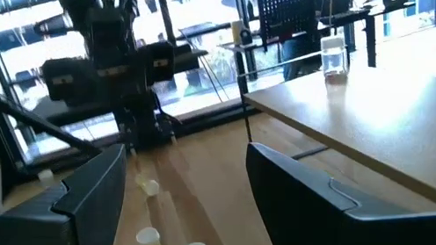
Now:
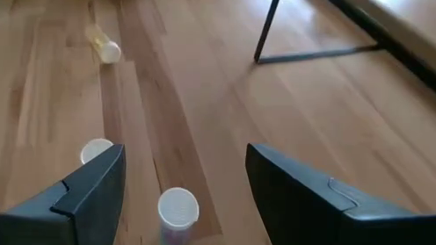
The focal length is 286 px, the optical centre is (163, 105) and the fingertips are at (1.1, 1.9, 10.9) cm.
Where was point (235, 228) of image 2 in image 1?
out of view
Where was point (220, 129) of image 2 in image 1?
[235, 216]
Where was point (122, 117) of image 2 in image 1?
[165, 222]
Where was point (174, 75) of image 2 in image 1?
[198, 193]
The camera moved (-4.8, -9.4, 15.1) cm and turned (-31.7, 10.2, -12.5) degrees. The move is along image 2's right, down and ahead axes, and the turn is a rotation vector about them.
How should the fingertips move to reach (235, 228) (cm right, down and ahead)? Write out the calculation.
Same point in image 1: out of view, so can't triangulate
Depth by eye ≈ 23.7 cm
Right of the camera = (x - centre x) * depth / focal length = (235 - 163) * 23.7 / 286 = 6.0 cm
Down from the camera = (y - centre y) * depth / focal length = (228 - 105) * 23.7 / 286 = 10.2 cm
From the fingertips = (right, down, depth) - fingertips = (6.0, 10.2, 23.7) - (1.1, 1.9, 10.9) = (4.9, 8.3, 12.8) cm
Would the fingertips close on that exact spot? no
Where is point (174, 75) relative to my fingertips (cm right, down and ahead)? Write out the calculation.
Same point in image 1: (198, 193)
Lens distortion: small
Corrected for the turn = (198, 193) rotated by (31.7, -10.2, 12.5) degrees = (144, 31)
Disparity in y = 31 - 75 = -44 px
Pixels from centre = 31 - 105 = -74 px
Depth = (focal length * move down - pixels from centre * move ahead) / disparity = (286 * (-9.4) - (-74) * 15.1) / (-44) = (-2688.4 - (-1117.4)) / (-44) = -1571 / (-44) = 35.7 cm
Right of the camera ≈ 1.4 cm
Down from the camera ≈ -3.9 cm
From the fingertips = (right, down, depth) - fingertips = (1.4, -3.9, 35.7) - (1.1, 1.9, 10.9) = (0.3, -5.8, 24.8) cm
Would the fingertips close on that exact spot? no
